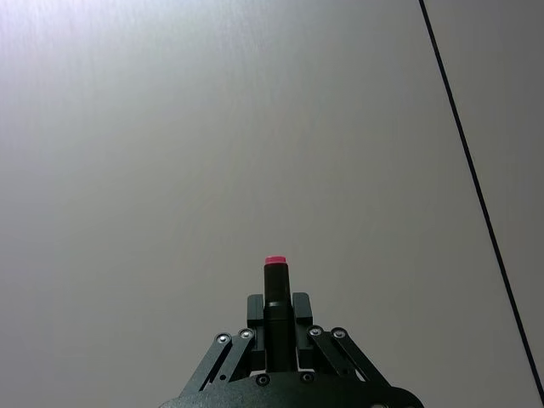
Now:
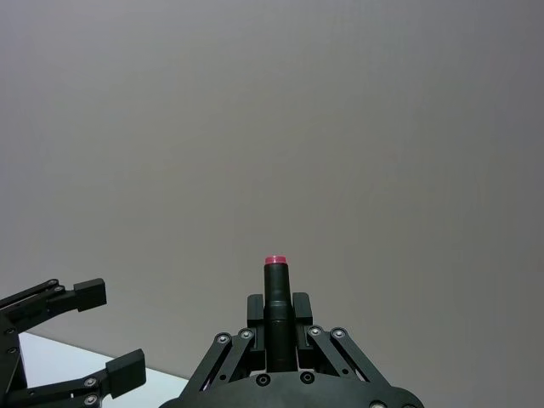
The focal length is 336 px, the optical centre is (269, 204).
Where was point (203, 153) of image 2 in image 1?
[161, 361]
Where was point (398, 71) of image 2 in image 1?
[320, 261]
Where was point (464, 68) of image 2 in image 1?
[372, 251]
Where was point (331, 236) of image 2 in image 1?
out of view
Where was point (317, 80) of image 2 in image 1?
[254, 277]
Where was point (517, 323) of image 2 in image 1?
out of view
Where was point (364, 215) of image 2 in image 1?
hidden
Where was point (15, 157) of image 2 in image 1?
out of view
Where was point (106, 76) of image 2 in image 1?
[51, 300]
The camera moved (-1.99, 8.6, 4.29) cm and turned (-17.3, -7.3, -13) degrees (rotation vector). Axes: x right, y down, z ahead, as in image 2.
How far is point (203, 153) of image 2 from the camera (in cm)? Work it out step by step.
Same point in image 1: (161, 361)
Lens distortion: small
With the camera's turn undone = (161, 361) rotated by (17.3, 7.3, 13) degrees = (195, 227)
Disparity in y = 227 - 153 = 74 px
Pixels from centre = 227 - 204 = 23 px
Depth = (focal length · move down - pixels from centre · move ahead) / disparity = (336 · 8.6 - 23 · 4.29) / 74 = (2889.6 - 98.67) / 74 = 2790.93 / 74 = 37.7 cm
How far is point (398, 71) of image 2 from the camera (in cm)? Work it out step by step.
Same point in image 1: (320, 261)
Lens distortion: small
With the camera's turn undone = (320, 261) rotated by (17.3, 7.3, 13) degrees = (361, 175)
Disparity in y = 175 - 71 = 104 px
Pixels from centre = 175 - 204 = -29 px
Depth = (focal length · move down - pixels from centre · move ahead) / disparity = (336 · 8.6 - (-29) · 4.29) / 104 = (2889.6 - (-124.41)) / 104 = 3014.01 / 104 = 29.0 cm
